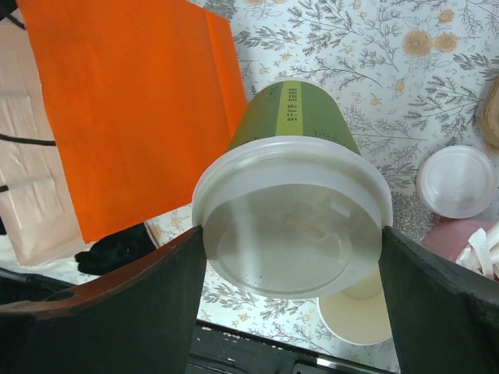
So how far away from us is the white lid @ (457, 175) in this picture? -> 43.4 centimetres
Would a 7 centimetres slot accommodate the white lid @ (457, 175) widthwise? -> Nope
